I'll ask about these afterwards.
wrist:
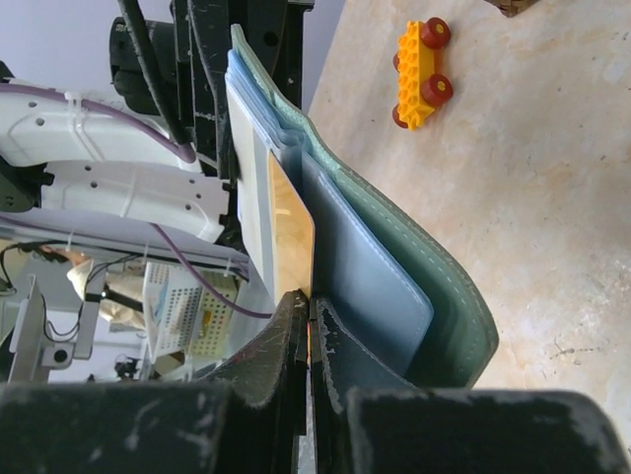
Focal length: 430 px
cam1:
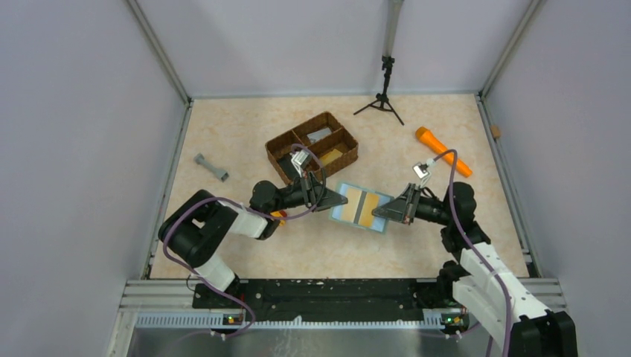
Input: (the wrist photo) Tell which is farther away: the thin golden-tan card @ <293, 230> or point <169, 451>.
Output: the thin golden-tan card @ <293, 230>
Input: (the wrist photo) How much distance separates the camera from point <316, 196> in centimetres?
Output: 12.4 centimeters
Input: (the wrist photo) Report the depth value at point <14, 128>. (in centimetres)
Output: 36.1 centimeters
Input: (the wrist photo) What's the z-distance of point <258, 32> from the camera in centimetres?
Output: 21.6 centimeters
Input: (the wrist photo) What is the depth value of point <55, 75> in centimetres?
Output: 69.6 centimeters
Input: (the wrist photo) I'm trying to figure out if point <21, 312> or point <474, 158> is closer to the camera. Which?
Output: point <474, 158>
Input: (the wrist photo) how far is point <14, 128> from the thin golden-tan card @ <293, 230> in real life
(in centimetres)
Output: 34.9 centimeters
